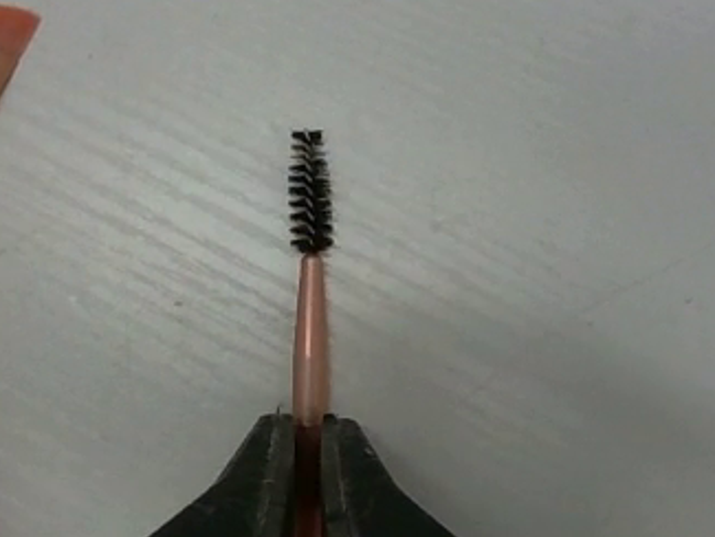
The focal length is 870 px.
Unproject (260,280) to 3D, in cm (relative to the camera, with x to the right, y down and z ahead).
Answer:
(-1.7, 0.2, 15.3)

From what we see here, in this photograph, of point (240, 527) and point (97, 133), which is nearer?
point (240, 527)

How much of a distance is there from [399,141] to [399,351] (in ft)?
0.121

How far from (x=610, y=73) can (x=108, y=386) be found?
0.342ft

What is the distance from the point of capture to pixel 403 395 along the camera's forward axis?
0.494 ft

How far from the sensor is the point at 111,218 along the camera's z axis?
154 millimetres

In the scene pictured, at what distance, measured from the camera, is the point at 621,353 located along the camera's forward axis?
151mm

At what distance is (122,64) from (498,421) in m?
0.093

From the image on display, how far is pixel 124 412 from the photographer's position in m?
0.150

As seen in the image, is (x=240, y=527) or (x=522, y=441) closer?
(x=240, y=527)

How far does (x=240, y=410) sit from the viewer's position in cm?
15.0

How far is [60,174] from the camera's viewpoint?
15.5cm

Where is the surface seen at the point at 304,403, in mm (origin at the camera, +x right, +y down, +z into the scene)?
(-9, 23, 149)

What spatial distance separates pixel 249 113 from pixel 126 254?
1.32 inches

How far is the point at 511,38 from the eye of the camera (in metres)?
0.158

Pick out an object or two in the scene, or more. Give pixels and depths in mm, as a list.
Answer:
- pink spoolie brush (309, 331): 151 mm

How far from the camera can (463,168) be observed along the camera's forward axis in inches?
6.11
